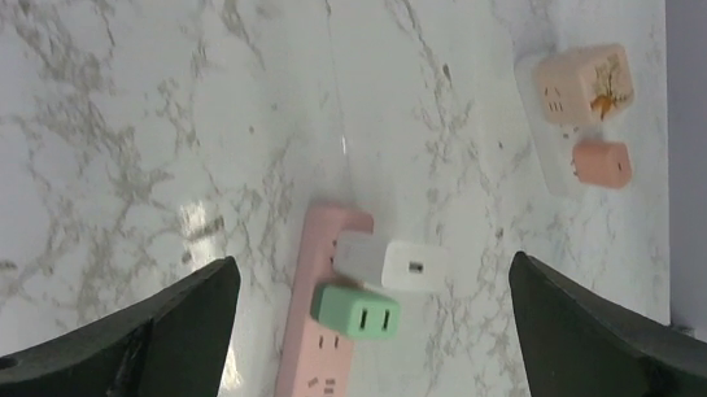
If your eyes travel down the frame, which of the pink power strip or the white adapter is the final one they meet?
the pink power strip

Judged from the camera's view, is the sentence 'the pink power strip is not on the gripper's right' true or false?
true

